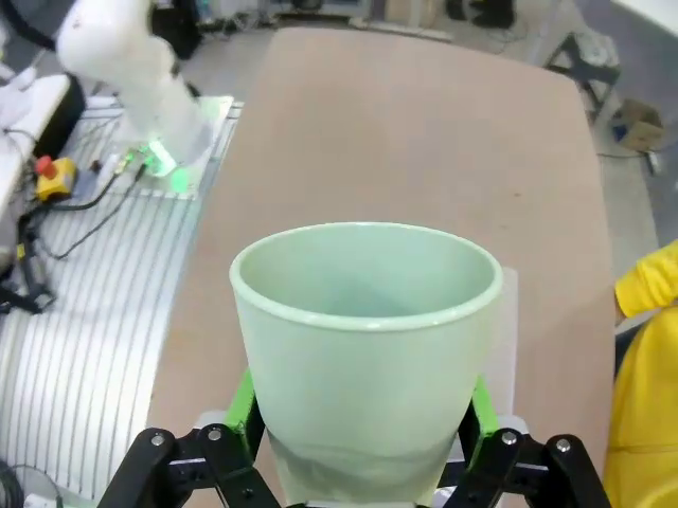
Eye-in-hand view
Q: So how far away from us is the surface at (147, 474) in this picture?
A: 0.077 metres or so.
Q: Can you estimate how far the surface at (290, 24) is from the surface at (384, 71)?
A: Best guess: 1.672 metres.
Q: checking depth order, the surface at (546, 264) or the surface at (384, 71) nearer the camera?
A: The surface at (546, 264) is nearer.
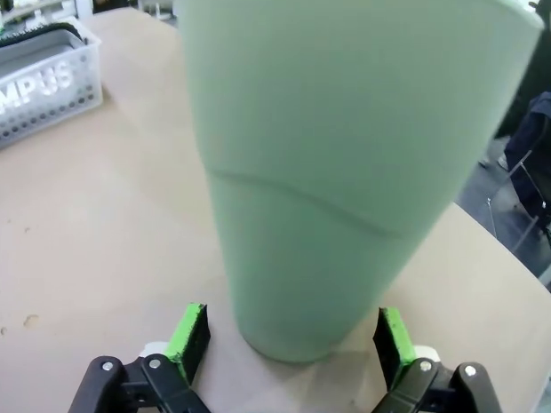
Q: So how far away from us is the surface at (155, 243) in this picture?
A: 0.190 metres or so.
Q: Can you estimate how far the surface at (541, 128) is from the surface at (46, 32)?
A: Best guess: 1.847 metres.
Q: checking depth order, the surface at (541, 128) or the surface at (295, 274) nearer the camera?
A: The surface at (295, 274) is nearer.
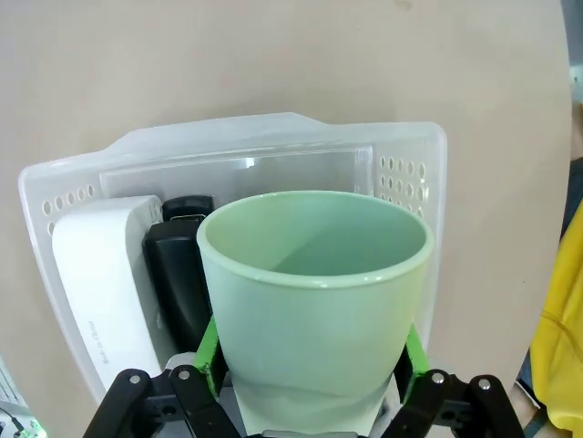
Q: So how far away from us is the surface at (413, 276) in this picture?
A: 0.079 metres or so.
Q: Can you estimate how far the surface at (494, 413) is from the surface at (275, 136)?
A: Best guess: 0.128 metres.
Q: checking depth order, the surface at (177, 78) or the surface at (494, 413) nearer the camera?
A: The surface at (494, 413) is nearer.
